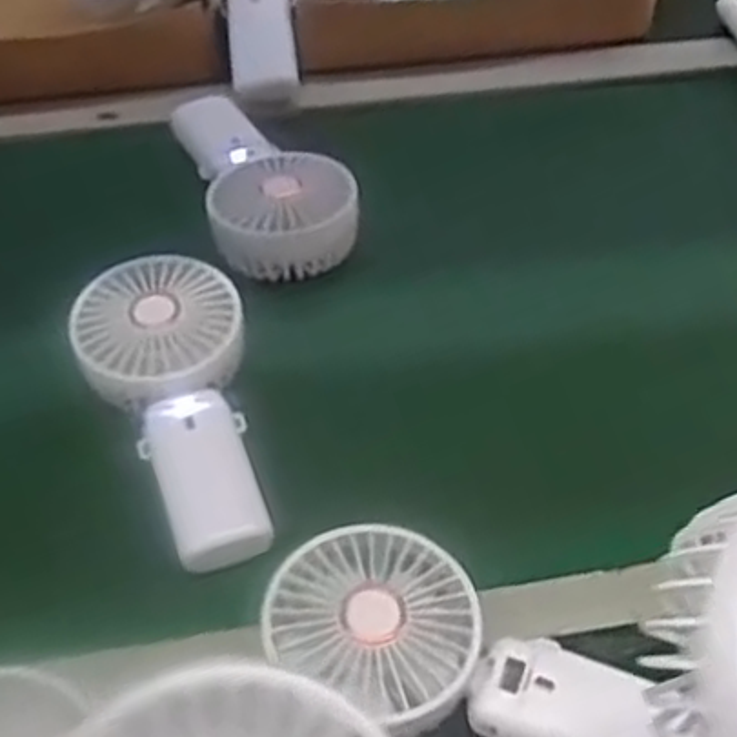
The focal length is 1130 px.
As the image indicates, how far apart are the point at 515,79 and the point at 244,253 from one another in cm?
28.6

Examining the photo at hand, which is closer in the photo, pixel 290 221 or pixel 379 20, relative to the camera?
pixel 290 221

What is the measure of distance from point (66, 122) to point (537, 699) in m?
0.527

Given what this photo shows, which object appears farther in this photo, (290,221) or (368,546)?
(290,221)

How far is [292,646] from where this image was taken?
0.464 m

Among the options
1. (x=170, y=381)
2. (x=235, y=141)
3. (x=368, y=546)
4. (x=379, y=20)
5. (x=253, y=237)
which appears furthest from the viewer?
(x=379, y=20)

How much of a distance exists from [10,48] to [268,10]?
181mm

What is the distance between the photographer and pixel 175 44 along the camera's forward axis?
2.617ft

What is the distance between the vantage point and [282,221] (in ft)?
2.162

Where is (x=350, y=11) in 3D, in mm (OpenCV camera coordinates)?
(-13, -251, 795)

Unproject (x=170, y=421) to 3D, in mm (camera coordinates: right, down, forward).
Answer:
(-97, 26, 565)

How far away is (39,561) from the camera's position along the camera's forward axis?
2.515ft

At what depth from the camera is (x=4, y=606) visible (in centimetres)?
75.4

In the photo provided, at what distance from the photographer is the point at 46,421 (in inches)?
30.79

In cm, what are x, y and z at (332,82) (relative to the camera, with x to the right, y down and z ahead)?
(-2.6, -20.3, 80.1)

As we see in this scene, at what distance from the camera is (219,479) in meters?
0.555

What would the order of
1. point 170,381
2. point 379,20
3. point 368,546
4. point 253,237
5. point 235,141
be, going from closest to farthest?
point 368,546 < point 170,381 < point 253,237 < point 235,141 < point 379,20

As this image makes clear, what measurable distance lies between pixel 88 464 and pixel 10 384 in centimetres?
7.5

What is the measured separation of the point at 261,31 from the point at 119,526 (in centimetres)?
35.2

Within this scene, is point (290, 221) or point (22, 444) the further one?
point (22, 444)

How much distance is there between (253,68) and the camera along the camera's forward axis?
783 mm

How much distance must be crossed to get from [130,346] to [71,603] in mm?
246

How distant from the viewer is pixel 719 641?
25.2cm
